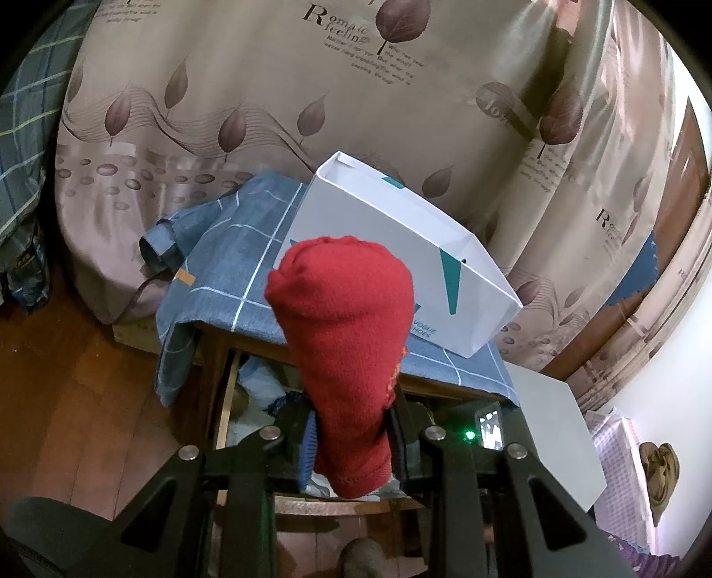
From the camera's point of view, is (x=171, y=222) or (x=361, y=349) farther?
(x=171, y=222)

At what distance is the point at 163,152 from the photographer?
1.174ft

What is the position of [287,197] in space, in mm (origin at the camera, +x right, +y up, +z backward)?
(-108, 187, -431)

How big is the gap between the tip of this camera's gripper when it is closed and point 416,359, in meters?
0.178

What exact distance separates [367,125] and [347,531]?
0.910m

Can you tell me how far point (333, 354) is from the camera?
8.4 centimetres

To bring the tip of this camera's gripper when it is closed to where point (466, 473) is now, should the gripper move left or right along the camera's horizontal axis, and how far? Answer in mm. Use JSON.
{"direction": "right", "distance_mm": 30}

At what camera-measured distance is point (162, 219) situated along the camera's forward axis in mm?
410

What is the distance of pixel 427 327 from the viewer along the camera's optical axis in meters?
0.325

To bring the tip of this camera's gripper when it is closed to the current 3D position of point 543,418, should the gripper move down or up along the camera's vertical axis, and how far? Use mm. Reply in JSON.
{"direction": "down", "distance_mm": 201}

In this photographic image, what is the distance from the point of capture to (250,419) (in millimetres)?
341

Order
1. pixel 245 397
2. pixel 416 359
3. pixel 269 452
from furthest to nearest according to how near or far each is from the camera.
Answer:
pixel 245 397 → pixel 416 359 → pixel 269 452

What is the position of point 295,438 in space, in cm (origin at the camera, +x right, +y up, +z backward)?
(-1.7, -4.1, -7.7)

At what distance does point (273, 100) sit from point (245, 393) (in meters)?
0.523

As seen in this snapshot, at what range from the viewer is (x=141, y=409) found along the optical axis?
0.471 meters

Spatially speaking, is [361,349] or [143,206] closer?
[361,349]

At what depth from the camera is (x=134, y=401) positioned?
1.548 feet

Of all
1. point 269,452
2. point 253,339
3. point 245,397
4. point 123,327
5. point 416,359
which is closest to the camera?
point 269,452

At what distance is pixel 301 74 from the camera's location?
1.189ft

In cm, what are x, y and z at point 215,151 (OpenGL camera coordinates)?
(-26.3, 30.0, -41.9)

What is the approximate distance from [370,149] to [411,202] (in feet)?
0.512

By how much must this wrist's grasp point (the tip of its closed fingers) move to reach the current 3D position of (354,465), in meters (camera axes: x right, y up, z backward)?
(0.002, -0.033, 0.028)

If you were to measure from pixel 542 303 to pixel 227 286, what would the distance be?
70.1 centimetres

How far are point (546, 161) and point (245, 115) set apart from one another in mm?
550

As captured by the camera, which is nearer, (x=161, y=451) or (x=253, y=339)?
(x=253, y=339)

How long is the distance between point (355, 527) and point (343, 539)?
0.051m

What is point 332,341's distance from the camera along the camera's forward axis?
82mm
